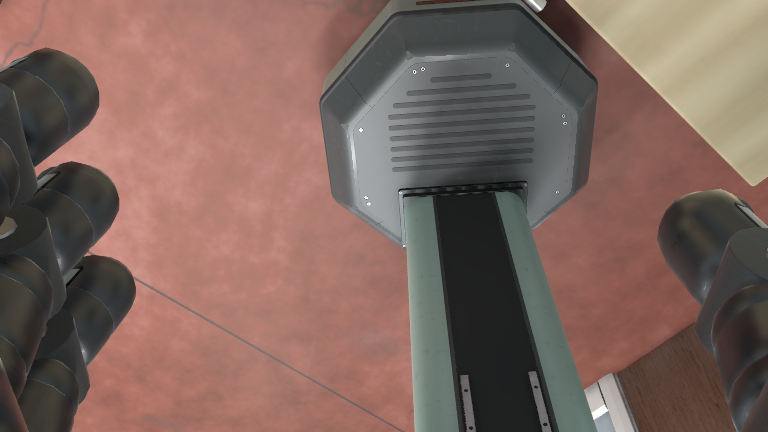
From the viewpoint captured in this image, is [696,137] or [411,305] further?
[696,137]

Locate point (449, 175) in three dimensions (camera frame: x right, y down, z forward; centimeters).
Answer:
(12.7, -7.8, 127.5)

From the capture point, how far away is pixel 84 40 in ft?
4.564

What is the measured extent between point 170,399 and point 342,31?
4.146 ft

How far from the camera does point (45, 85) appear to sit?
108 millimetres

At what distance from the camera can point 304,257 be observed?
5.590 ft

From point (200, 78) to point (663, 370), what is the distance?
1.424 meters

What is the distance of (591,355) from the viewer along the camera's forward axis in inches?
74.57

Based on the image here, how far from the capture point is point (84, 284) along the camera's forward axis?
13.4 centimetres

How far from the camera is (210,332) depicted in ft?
6.068

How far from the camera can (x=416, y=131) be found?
4.014ft

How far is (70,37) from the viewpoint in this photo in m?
1.388

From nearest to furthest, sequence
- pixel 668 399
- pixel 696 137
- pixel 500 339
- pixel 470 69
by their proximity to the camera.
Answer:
pixel 500 339 < pixel 470 69 < pixel 696 137 < pixel 668 399

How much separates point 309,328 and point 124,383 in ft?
1.996

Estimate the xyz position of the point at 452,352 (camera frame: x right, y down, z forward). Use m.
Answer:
(0.096, 0.191, 0.923)

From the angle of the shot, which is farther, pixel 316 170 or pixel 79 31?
pixel 316 170

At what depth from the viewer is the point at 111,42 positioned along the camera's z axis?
1.393 meters

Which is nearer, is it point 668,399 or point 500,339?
point 500,339

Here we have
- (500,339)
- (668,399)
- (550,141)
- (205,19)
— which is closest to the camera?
(500,339)

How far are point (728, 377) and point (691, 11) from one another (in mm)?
434

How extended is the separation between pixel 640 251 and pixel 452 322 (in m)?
0.908

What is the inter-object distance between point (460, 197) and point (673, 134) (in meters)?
0.589

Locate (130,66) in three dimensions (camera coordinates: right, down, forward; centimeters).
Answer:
(-54.8, -32.3, 142.2)
